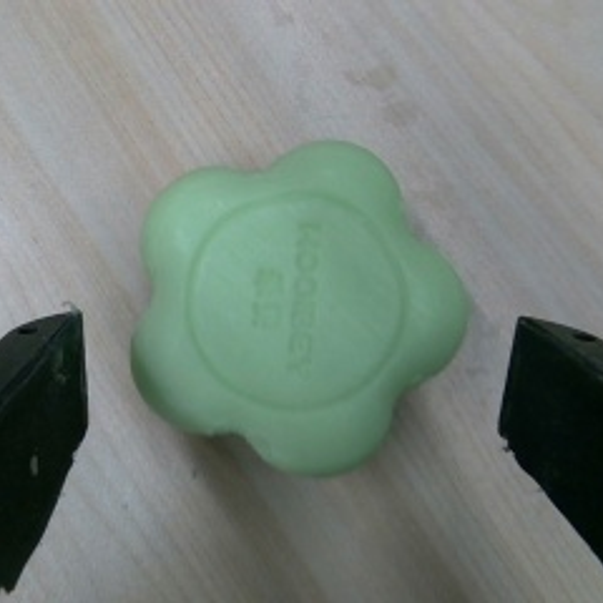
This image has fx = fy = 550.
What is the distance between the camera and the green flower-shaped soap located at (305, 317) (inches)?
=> 3.8 in
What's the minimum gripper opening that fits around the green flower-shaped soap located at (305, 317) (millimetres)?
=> 58 mm
